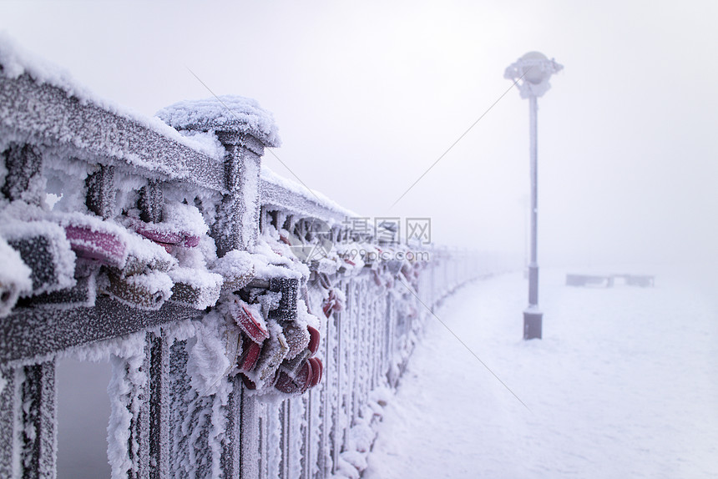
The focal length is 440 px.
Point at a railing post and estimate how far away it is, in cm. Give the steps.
Pixel: (240, 193)
Edge pixels: (236, 248), (243, 134)
Size in pixels = sqrt((243 - 236)**2 + (248 - 134)**2) = 114 px
Actual size ~ 32.2 cm
Depth = focal length * actual size / size in pixels = 440 * 32.2 / 114 = 124.3 cm
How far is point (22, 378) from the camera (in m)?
0.860
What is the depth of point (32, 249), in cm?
80.0
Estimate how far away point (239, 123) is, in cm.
121.2
